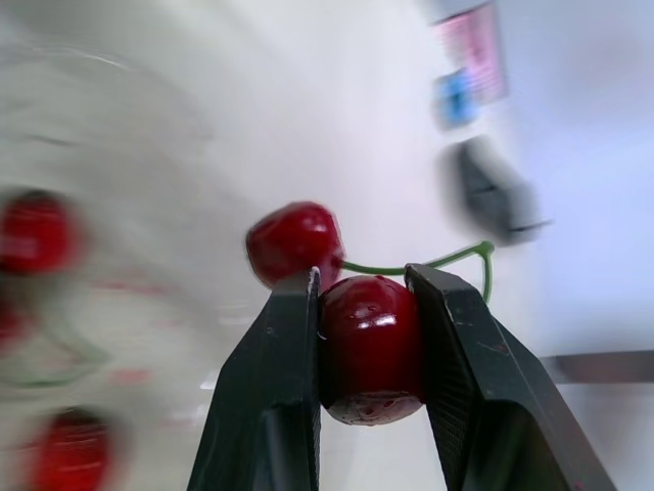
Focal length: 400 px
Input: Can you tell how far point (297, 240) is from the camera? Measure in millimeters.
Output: Approximately 102 millimeters.
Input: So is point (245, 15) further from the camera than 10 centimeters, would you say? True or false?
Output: True.
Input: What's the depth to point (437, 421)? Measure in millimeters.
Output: Approximately 72 millimeters.
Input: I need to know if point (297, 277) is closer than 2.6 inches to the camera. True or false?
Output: False.
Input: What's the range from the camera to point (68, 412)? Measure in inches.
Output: Approximately 5.7 inches.
